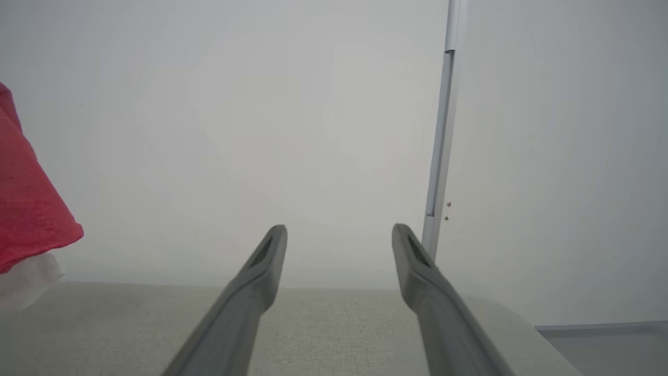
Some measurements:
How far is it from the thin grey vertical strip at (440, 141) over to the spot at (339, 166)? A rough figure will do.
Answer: Best guess: 25cm.
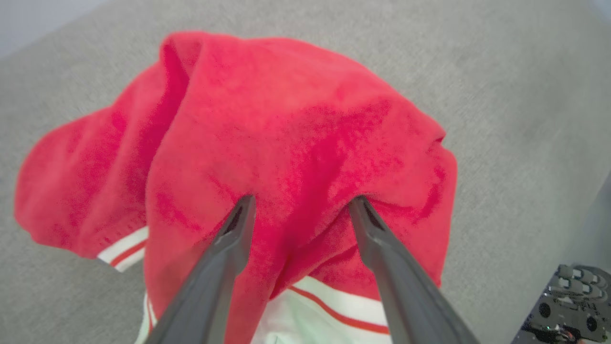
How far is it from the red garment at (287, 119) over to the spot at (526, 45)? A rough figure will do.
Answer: Best guess: 32cm.
